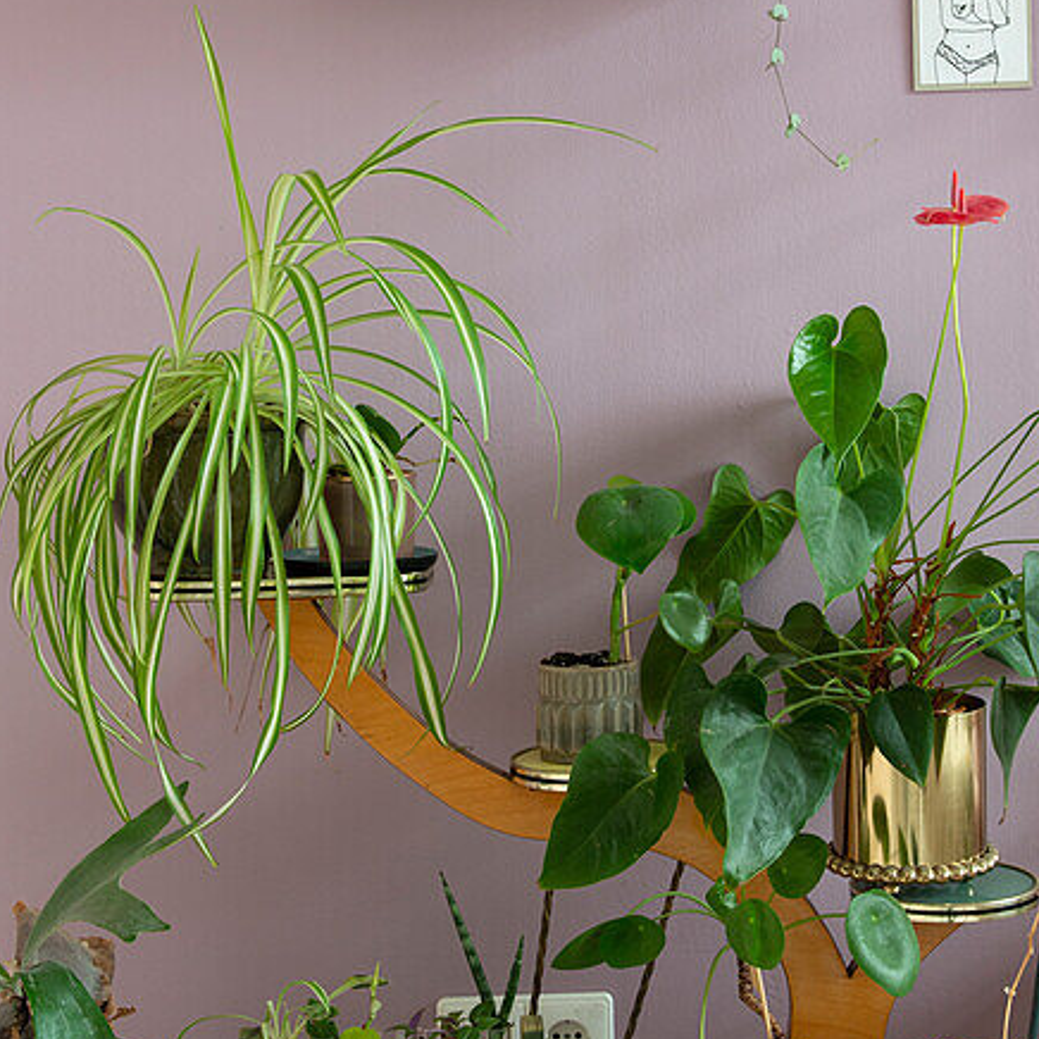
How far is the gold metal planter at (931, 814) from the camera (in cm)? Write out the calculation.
Edge pixels: (954, 697), (952, 881)
Real size ≈ 16.0 cm
Size in the image = √((954 - 952)² + (881 - 697)²) = 184 px
Focal length ≈ 2170 px
Distance from the camera = focal length · real size / size in the image = 2170 · 16.0 / 184 = 188.7 cm
